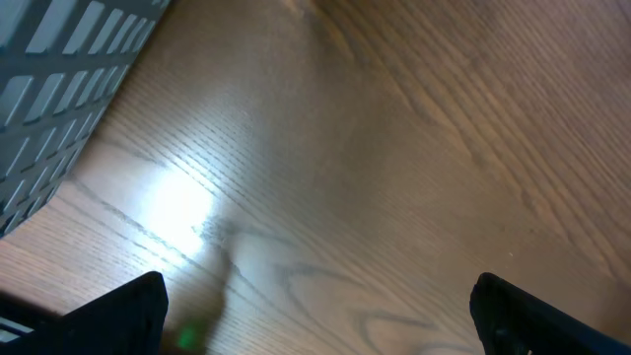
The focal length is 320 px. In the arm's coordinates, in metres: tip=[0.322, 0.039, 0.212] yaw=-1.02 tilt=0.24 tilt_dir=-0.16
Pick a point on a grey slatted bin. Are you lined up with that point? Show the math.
Grey slatted bin: pixel (71, 39)
Spot straight below the gripper: (280, 149)
Gap right in the picture ≈ -0.103 m
Gap up in the picture ≈ 0.079 m
Picture right, in the arm's axes = (cos(yaw), sin(yaw)) = (cos(-1.02), sin(-1.02)) = (0.523, -0.852)
Picture up, in the arm's axes = (-sin(yaw), cos(yaw)) = (0.852, 0.523)
Move = gap right * picture right + gap up * picture up = -0.103 * (0.523, -0.852) + 0.079 * (0.852, 0.523) = (0.013, 0.129) m
New position = tip + move = (0.322, 0.039) + (0.013, 0.129) = (0.335, 0.168) m
Length of the move = sqrt(0.013^2 + 0.129^2) = 0.130 m
Lined up (within 0.02 m)? 0.130 >= 0.02, so no
